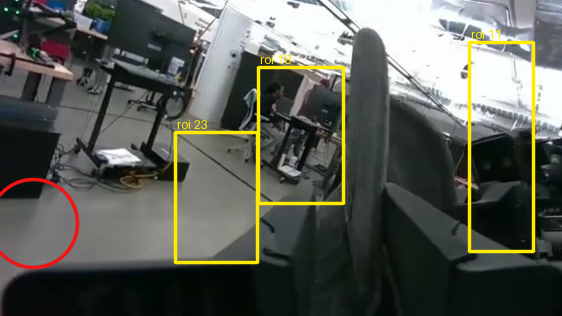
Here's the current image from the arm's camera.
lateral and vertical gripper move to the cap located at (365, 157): right: 3 mm, up: 17 mm
